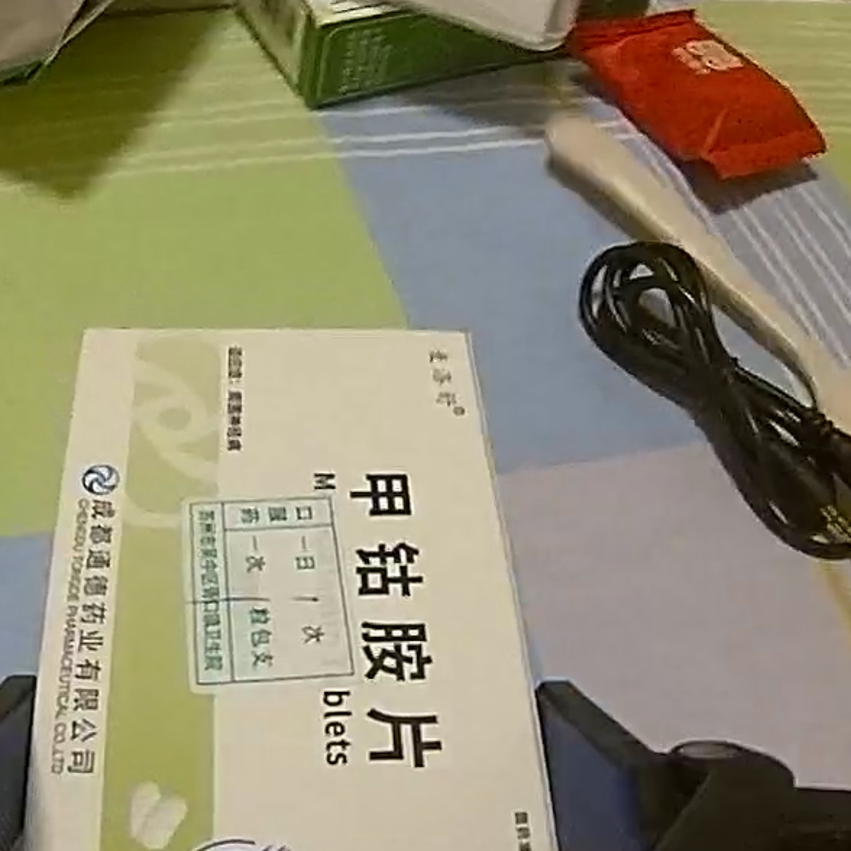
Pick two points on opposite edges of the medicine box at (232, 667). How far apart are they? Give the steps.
Physical span ≈ 6.7 cm
Edges: (39, 670), (527, 663)
Span in the image = √((527 − 39)² + (670 − 663)²) = 488 px
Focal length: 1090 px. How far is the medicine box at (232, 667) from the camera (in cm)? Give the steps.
Depth = focal length × physical span ÷ span in the image = 1090 × 6.7 ÷ 488 = 15.0 cm
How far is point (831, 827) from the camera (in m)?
0.086
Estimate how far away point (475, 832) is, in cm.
13.1
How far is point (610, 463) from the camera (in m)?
0.215
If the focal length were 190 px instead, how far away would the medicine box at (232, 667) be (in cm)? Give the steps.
Depth = focal length × physical span ÷ span in the image = 190 × 6.7 ÷ 488 = 2.6 cm
